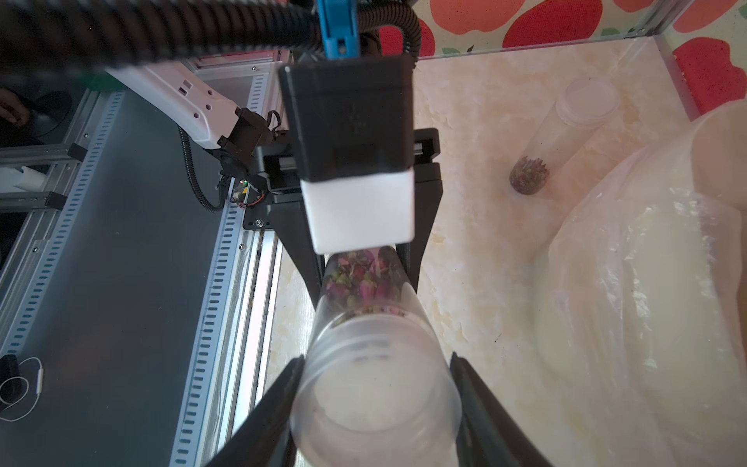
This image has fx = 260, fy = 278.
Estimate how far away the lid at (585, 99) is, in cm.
26.5
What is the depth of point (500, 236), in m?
0.422
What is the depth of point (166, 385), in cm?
41.6
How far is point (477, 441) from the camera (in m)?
0.074
